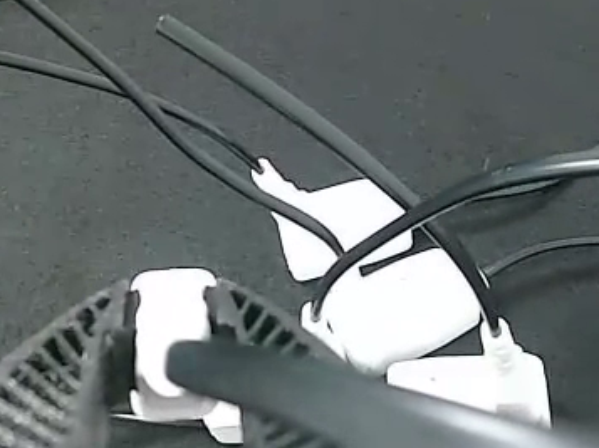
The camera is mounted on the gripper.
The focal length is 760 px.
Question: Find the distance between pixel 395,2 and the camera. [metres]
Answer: 0.377 m

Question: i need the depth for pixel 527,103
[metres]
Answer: 0.330 m

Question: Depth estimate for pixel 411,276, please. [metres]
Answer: 0.275 m

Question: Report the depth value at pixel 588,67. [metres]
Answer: 0.335 m

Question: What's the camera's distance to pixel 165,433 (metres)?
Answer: 0.271 m

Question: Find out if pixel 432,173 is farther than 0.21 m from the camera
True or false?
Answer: true

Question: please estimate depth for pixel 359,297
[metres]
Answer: 0.272 m

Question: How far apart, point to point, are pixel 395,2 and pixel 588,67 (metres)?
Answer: 0.095 m

